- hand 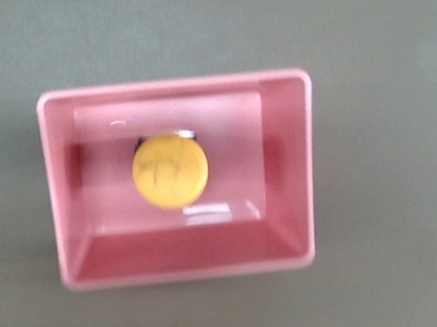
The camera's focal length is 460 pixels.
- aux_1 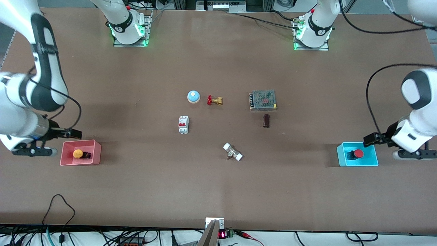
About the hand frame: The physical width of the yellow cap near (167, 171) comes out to 3.8 cm.
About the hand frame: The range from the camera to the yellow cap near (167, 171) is 23.5 cm.
